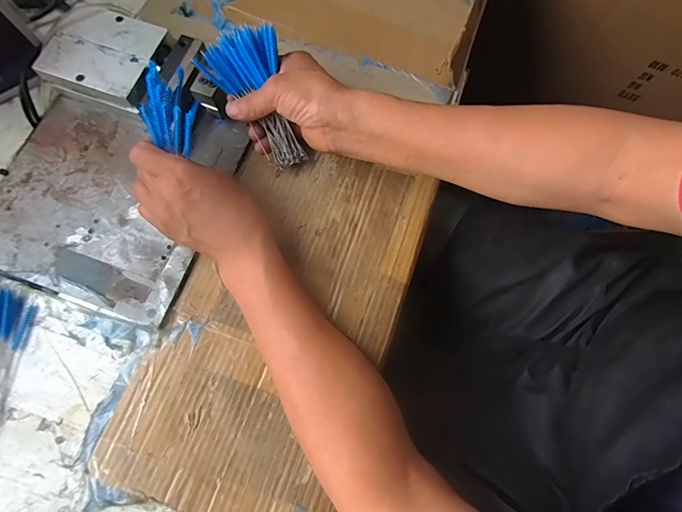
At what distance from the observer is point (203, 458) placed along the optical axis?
1.069 feet

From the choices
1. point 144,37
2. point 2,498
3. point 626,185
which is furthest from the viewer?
point 144,37

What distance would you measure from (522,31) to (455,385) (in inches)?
27.30

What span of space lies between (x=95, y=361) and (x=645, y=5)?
3.066 feet

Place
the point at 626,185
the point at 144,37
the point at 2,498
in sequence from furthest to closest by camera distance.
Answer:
the point at 144,37 → the point at 2,498 → the point at 626,185

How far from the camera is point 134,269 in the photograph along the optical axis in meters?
0.365

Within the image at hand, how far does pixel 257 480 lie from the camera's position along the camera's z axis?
0.322 m

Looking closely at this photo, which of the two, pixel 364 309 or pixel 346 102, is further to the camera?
pixel 364 309

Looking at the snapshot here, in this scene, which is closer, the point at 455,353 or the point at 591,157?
the point at 591,157

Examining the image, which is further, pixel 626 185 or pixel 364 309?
pixel 364 309

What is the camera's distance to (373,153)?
1.133 ft

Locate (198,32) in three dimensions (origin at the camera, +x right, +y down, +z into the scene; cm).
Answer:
(-17.8, -27.7, 45.4)

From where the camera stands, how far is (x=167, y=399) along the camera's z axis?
1.103 feet

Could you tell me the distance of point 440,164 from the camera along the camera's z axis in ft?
1.103

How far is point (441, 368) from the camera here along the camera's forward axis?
0.456 m

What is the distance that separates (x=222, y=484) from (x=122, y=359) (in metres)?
0.150

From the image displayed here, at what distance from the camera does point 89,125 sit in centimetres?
41.1

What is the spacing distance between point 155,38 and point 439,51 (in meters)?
0.330

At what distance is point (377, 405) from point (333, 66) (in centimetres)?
38.3

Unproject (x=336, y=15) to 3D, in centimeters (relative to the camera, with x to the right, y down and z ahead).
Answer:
(-0.6, -31.0, 47.1)

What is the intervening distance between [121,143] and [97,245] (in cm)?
12.0

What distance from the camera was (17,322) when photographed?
0.360m

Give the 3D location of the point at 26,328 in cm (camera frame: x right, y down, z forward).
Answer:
(-31.0, 7.1, 35.9)
